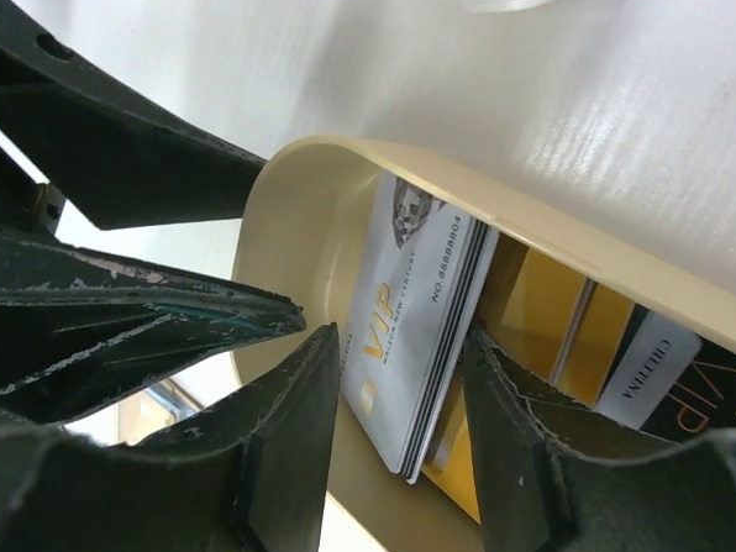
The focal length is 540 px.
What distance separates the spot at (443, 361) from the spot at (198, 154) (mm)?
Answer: 95
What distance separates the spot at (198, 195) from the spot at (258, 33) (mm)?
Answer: 87
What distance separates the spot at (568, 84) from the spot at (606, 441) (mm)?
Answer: 106
